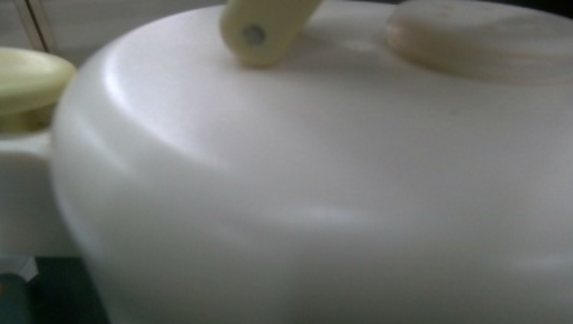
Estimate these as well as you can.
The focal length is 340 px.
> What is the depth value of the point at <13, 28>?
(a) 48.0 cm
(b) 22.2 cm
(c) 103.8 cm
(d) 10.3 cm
c
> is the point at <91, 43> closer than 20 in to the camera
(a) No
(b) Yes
a
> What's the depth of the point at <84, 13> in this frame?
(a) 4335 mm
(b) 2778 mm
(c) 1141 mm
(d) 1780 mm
c
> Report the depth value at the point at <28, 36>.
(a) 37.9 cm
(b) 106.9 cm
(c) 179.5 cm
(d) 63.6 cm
b
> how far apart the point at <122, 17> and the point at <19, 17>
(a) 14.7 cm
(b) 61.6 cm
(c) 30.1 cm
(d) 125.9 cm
c
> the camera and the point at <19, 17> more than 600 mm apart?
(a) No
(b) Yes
b
